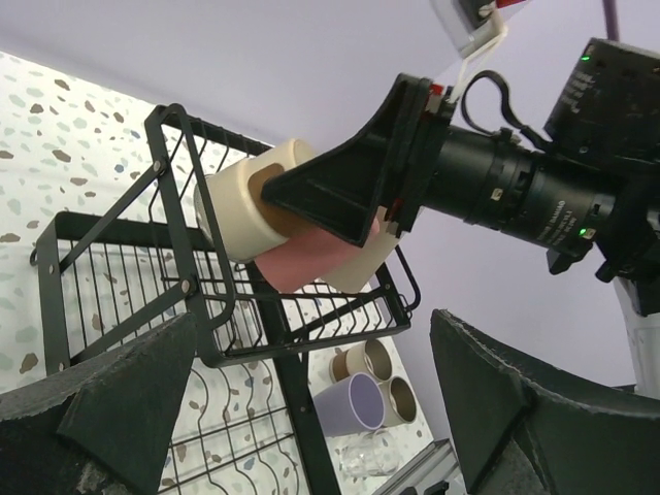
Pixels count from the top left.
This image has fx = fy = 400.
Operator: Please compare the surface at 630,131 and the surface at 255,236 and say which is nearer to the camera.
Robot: surface at 630,131
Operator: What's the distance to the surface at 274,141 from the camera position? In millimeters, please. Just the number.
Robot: 928
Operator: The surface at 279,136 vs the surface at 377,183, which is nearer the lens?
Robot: surface at 377,183
